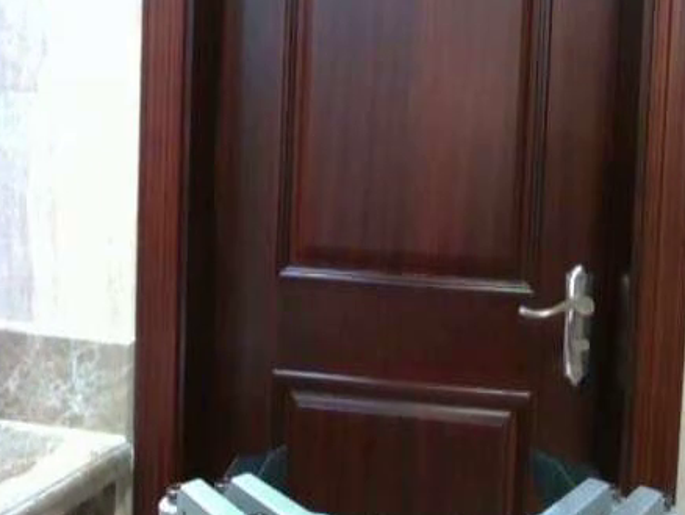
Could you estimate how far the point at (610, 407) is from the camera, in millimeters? 735
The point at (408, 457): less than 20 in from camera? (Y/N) N
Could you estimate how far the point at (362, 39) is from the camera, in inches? 34.3
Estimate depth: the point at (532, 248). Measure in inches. 32.1
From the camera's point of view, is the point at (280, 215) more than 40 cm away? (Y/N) Y
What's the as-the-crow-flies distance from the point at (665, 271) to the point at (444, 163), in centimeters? 35.1
